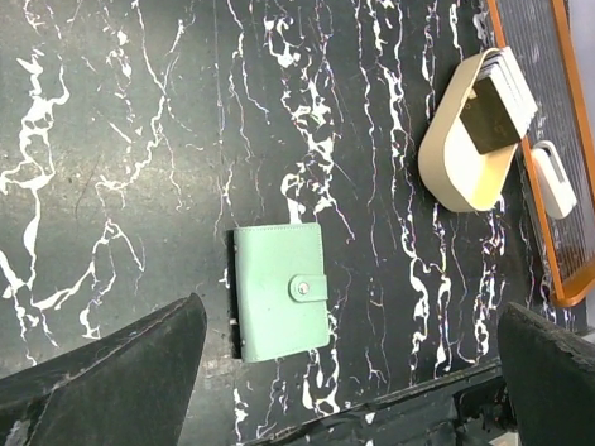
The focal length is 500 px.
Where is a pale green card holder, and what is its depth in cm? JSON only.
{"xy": [281, 277], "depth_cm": 39.3}
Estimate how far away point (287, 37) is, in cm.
42.5
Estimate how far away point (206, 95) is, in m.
0.377
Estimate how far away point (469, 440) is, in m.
0.562
